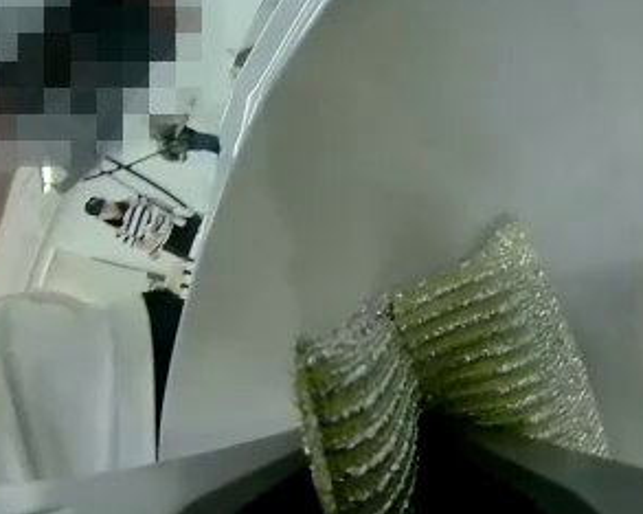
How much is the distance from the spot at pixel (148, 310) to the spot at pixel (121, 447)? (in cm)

The distance is about 12.0 cm.

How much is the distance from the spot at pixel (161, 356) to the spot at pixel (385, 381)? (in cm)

The distance is about 24.0 cm.

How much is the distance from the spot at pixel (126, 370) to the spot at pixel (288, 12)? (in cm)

The distance is about 30.7 cm.

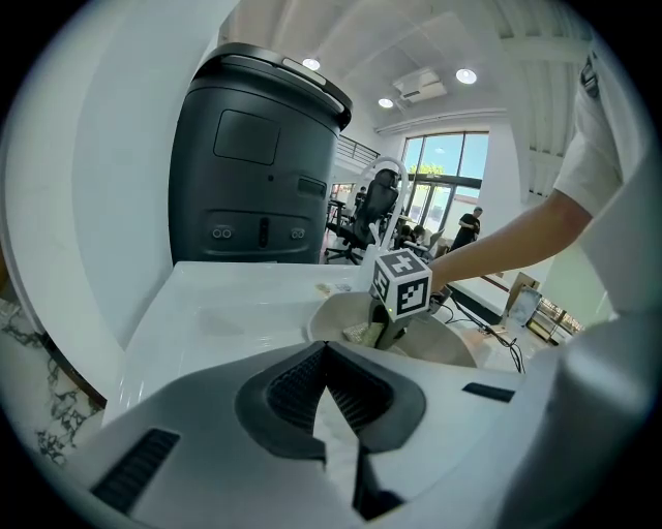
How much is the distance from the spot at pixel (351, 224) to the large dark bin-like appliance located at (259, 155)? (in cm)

The distance is about 144.3 cm.

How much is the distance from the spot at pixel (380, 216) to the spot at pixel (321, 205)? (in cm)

The distance is about 112.0 cm.

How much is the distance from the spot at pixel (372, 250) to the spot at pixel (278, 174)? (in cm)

The distance is about 32.3 cm.

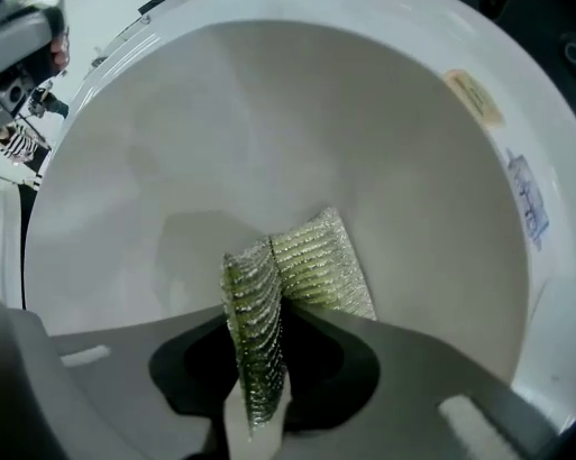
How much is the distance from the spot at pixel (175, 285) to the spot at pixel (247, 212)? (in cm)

The distance is about 7.8 cm.

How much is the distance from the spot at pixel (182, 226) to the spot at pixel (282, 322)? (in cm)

The distance is about 9.1 cm.

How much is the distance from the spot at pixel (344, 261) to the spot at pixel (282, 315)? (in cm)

The distance is about 5.2 cm.

